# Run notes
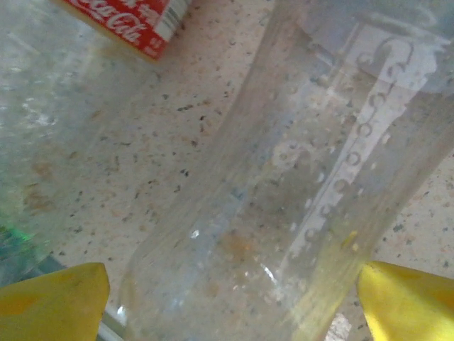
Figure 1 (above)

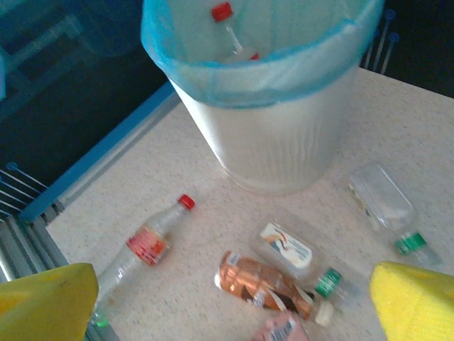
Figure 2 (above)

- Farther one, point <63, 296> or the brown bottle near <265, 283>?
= brown bottle near <265, 283>
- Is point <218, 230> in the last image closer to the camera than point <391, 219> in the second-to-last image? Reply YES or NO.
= NO
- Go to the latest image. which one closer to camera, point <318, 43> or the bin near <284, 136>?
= point <318, 43>
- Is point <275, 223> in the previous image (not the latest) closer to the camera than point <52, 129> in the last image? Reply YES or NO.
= YES
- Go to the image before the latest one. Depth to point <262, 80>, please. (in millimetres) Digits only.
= 113
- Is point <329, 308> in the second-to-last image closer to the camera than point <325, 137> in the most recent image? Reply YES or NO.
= YES
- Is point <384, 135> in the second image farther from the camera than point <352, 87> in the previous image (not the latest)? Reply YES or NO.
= YES
